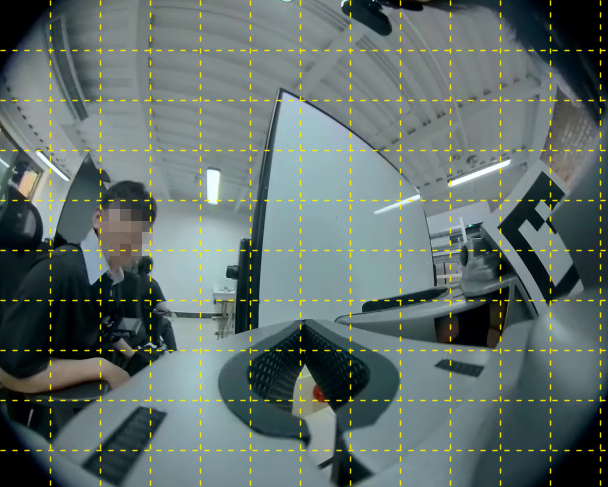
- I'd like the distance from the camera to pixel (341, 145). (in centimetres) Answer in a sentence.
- It's roughly 56cm from the lens.
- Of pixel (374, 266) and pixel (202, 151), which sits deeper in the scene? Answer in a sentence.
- Pixel (202, 151) is further.
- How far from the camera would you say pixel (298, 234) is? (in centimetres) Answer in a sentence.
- I'd estimate 34cm.
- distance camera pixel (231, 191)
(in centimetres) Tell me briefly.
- Somewhere near 366cm.
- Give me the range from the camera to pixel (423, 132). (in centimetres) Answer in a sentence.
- The depth is 195cm.
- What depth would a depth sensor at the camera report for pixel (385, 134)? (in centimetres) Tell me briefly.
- Maybe 220cm.
